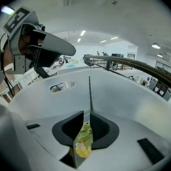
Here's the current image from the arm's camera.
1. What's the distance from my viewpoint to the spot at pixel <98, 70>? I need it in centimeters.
approximately 15.9 centimeters
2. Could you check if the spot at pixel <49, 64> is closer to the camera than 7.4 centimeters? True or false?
false
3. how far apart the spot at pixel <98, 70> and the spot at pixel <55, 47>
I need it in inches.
approximately 5.2 inches
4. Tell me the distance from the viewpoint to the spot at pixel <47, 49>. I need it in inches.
approximately 3.0 inches
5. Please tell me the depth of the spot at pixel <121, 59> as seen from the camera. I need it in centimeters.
approximately 53.3 centimeters
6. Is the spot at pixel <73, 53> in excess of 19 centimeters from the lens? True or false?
false
